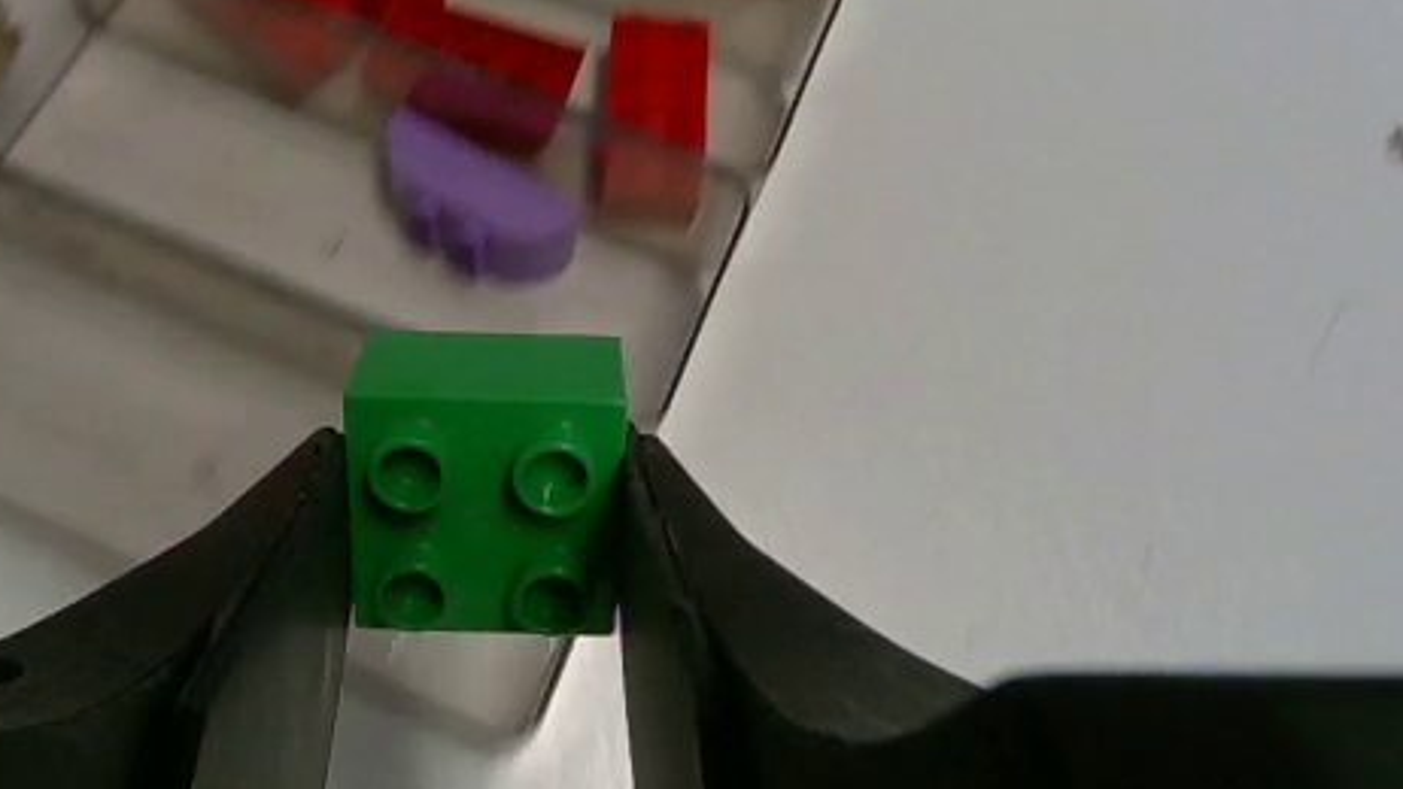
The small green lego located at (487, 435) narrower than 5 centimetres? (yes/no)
Yes.
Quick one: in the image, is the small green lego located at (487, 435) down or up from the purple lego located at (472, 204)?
down
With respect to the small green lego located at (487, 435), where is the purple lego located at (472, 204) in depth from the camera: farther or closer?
farther
